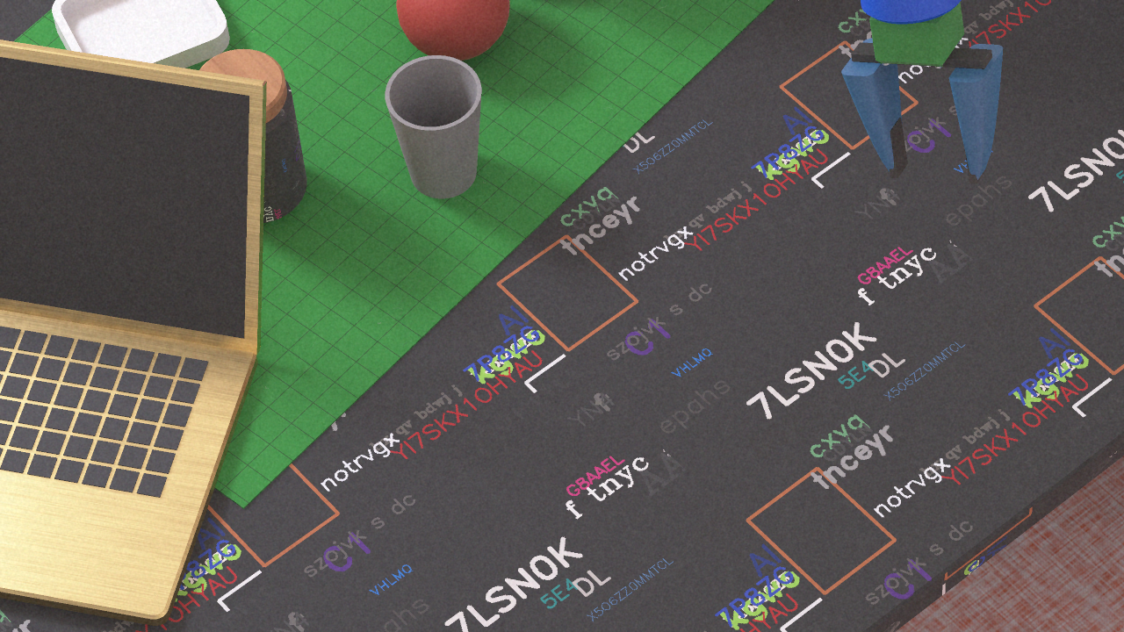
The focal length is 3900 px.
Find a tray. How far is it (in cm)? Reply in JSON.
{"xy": [143, 29], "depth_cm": 280.5}
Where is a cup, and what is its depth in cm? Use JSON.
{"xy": [436, 123], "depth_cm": 270.9}
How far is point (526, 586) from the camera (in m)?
2.516
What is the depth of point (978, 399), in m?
2.582
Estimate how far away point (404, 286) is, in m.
2.661
